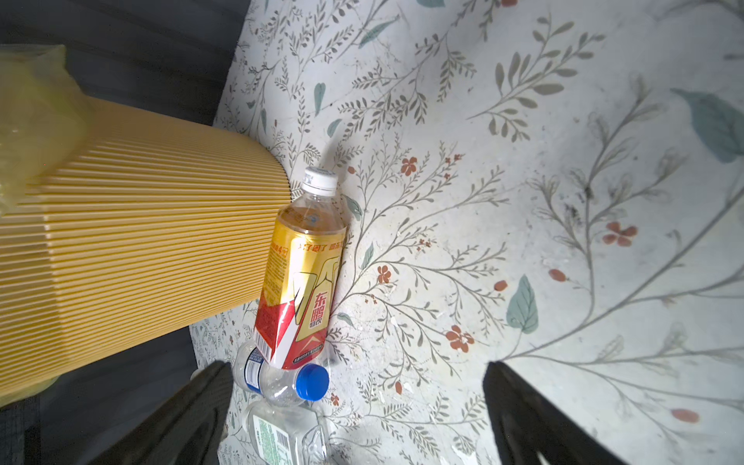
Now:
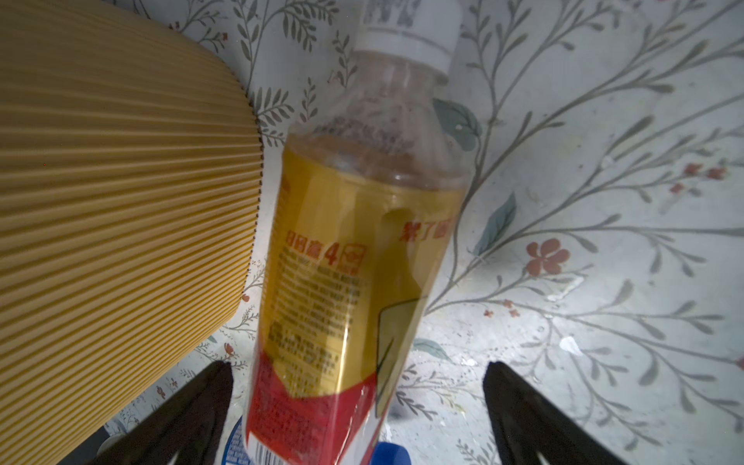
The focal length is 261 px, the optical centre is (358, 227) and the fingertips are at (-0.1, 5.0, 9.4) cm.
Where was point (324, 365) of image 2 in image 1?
[277, 292]
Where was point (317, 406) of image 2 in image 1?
[274, 310]
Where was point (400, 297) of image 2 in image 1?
[306, 270]
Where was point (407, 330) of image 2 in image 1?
[311, 286]
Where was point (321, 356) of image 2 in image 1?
[276, 288]
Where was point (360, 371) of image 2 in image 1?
[289, 296]
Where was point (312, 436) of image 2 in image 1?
[272, 325]
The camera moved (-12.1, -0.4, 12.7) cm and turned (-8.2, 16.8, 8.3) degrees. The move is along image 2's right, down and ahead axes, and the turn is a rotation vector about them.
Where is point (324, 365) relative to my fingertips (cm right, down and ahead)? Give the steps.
Same point in image 1: (277, 292)
Lens distortion: small
With the camera's turn undone = (277, 292) rotated by (8.2, -16.8, -8.3) degrees = (196, 278)
Shift in x = 196 - 324 = -128 px
Pixels from centre = 196 - 358 = -162 px
Depth = (focal length * move right - pixels from centre * move ahead) / shift = (261 * (-12.1) - (-162) * 12.7) / (-128) = (-3158.1 - (-2057.4)) / (-128) = -1100.7 / (-128) = 8.6 cm
Right of the camera ≈ -1.1 cm
Down from the camera ≈ 4.3 cm
From the fingertips = (right, down, depth) - fingertips = (-1.1, 4.3, 8.6) - (-0.1, 5.0, 9.4) = (-1.0, -0.7, -0.8) cm
Would closing now pinch that exact spot? maybe
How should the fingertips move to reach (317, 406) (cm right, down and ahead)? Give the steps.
Same point in image 1: (274, 310)
Lens distortion: small
With the camera's turn undone = (274, 310) rotated by (8.2, -16.8, -8.3) degrees = (196, 297)
Shift in x = 196 - 317 = -121 px
Pixels from centre = 196 - 358 = -162 px
Depth = (focal length * move right - pixels from centre * move ahead) / shift = (261 * (-12.1) - (-162) * 12.7) / (-121) = (-3158.1 - (-2057.4)) / (-121) = -1100.7 / (-121) = 9.1 cm
Right of the camera ≈ -1.4 cm
Down from the camera ≈ 5.9 cm
From the fingertips = (right, down, depth) - fingertips = (-1.4, 5.9, 9.1) - (-0.1, 5.0, 9.4) = (-1.3, 0.9, -0.3) cm
Would closing now pinch that exact spot? yes
